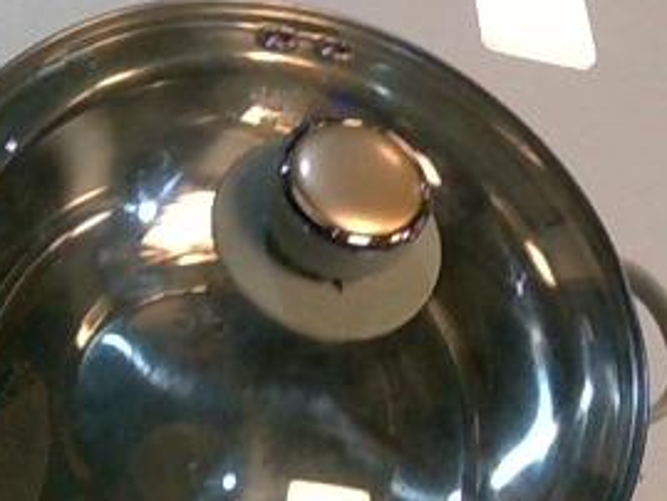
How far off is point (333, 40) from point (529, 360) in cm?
14.1

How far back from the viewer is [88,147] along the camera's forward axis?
339 mm

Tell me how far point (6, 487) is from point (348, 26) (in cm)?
30.9

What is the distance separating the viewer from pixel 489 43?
637 mm

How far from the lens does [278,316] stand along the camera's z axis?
0.27 metres

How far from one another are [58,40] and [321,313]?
138mm

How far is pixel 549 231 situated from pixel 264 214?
0.435 ft

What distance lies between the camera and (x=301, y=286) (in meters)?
0.28

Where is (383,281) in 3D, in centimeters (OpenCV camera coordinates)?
(1.4, 0.9, 28.4)

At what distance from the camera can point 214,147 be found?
0.36 metres

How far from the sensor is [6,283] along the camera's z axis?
314 mm

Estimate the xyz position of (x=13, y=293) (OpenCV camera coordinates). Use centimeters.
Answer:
(-10.0, 1.3, 31.5)

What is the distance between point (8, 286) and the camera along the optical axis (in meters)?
0.31

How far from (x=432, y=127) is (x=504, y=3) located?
1.050ft

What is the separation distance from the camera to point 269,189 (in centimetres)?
27.4

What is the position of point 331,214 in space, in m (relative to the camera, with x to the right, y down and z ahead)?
(-0.001, -0.010, 0.263)

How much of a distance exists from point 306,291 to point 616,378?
12.8 cm

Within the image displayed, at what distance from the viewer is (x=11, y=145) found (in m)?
0.32
